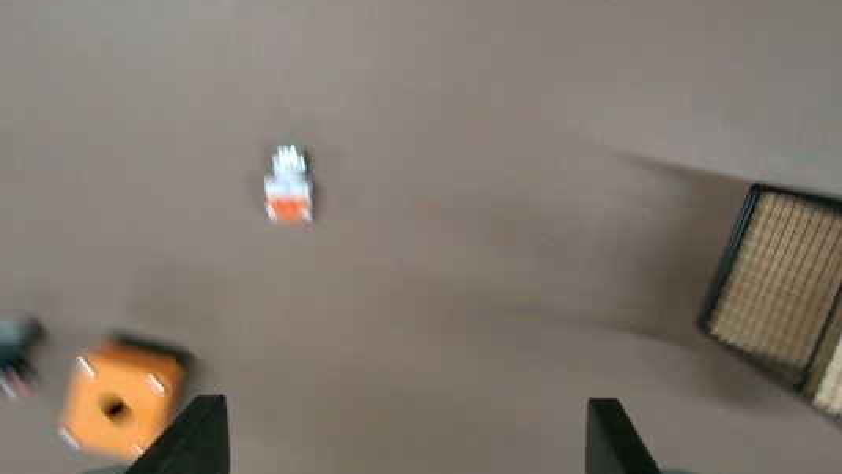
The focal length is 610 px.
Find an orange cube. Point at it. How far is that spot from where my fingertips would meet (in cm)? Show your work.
Where the fingertips would meet: at (407, 432), depth ≈ 16.4 cm
Orange cube: at (123, 383), depth ≈ 50.8 cm
Ahead = object depth - fingertip depth = 50.8 - 16.4 = 34.4 cm
Right of the fingertips ≈ -26.0 cm
Down from the fingertips ≈ 9.0 cm
Total distance = √(ahead² + right² + down²) = √(34.4² + (-26.0)² + 9.0²) = 44.0 cm
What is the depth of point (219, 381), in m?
0.579
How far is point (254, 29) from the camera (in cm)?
53.5
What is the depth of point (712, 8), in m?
0.573
